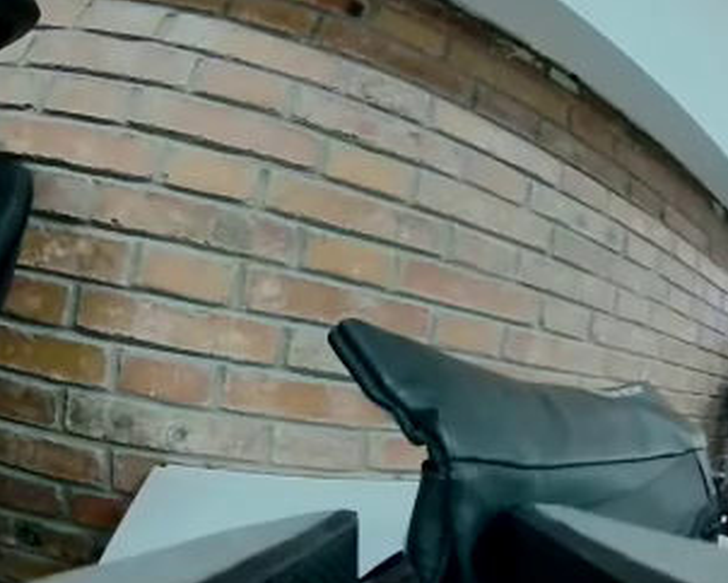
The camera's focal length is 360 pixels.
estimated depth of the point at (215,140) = 0.417 m
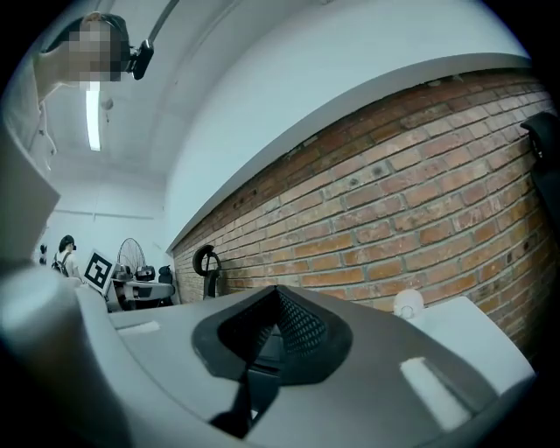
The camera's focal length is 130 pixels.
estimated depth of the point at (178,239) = 1.449 m
